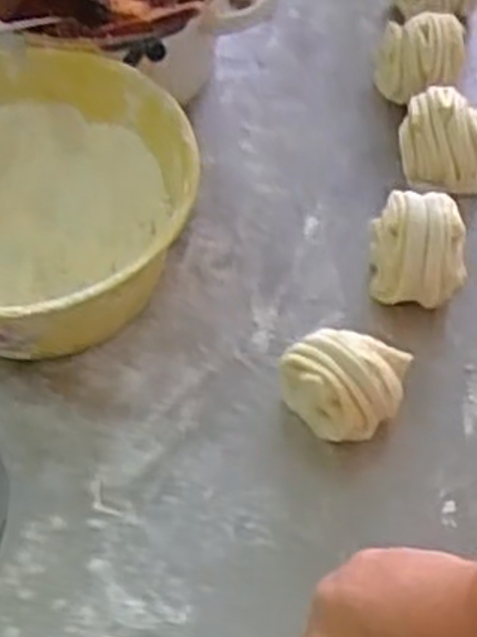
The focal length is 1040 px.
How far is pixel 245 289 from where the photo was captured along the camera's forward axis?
65.6 cm

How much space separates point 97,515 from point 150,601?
0.060m

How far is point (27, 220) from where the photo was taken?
675 mm

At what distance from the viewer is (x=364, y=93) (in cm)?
76.3

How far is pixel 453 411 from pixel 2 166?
328 mm

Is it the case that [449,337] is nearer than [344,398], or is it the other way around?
[344,398]

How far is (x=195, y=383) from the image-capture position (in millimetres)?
627

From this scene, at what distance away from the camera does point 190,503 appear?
0.582 m

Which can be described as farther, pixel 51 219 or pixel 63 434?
pixel 51 219

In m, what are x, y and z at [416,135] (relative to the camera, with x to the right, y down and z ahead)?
(0.118, -0.121, 0.683)

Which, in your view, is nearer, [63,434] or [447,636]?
[447,636]

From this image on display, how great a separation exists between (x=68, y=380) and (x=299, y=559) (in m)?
0.179

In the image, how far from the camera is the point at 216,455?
597 millimetres

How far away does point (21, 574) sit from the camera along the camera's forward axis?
56.0cm

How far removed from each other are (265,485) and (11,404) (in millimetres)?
160

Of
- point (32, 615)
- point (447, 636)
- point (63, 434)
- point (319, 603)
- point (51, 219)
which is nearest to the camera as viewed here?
point (447, 636)

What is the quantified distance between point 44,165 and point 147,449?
20.7 centimetres

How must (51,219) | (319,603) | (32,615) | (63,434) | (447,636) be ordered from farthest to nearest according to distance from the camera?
(51,219)
(63,434)
(32,615)
(319,603)
(447,636)

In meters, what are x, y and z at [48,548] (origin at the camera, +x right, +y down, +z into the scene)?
(-0.103, 0.125, 0.568)

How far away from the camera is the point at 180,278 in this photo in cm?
67.1

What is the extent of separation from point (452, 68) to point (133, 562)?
41.1 cm

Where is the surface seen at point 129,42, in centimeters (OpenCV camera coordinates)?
(-7.0, -17.7, 66.9)

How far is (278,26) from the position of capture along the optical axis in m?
0.794
